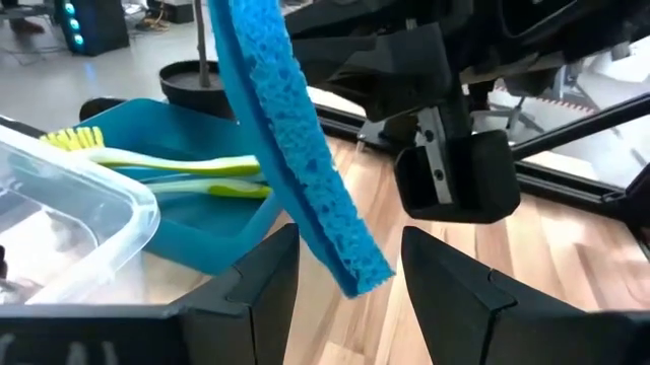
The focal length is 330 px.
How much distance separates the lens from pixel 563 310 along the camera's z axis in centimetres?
5.7

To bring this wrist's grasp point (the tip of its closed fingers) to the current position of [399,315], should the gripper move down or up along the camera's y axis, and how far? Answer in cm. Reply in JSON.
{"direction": "down", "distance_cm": 10.7}

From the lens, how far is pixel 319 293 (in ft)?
1.06

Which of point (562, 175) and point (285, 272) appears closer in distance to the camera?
point (285, 272)

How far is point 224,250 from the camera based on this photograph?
0.945 ft

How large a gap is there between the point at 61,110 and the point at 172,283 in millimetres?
2458

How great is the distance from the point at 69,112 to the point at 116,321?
2.68 m

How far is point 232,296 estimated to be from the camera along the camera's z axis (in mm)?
60

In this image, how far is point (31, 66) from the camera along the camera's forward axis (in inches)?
99.88

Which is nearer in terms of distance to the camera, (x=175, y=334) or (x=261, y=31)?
(x=175, y=334)

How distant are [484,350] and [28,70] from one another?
11.355 ft

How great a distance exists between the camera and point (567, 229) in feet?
1.50

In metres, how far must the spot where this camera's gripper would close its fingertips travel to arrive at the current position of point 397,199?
0.36

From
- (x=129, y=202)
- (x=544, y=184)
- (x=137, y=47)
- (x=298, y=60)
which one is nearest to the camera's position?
(x=298, y=60)

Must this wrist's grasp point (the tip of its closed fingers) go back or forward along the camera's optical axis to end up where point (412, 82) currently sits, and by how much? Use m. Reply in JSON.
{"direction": "forward", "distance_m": 0.033}

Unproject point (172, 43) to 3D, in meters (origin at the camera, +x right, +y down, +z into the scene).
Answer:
(-1.564, -1.433, 3.288)

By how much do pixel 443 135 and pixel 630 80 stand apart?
3582 mm

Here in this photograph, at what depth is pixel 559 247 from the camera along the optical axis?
16.72 inches

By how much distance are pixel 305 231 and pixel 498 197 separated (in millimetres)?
88

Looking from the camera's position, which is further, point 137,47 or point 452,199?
point 137,47

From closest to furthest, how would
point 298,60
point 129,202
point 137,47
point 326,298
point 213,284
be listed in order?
point 213,284 < point 298,60 < point 129,202 < point 326,298 < point 137,47

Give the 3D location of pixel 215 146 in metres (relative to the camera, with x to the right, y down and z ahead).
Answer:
(-0.156, -0.054, 0.459)

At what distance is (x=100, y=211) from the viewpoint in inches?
7.83

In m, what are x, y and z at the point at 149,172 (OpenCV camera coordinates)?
(-0.196, -0.014, 0.362)

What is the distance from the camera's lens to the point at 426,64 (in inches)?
5.25

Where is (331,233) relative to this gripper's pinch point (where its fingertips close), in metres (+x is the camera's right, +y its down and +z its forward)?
(-0.009, -0.004, -0.011)

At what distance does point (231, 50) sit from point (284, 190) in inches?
1.62
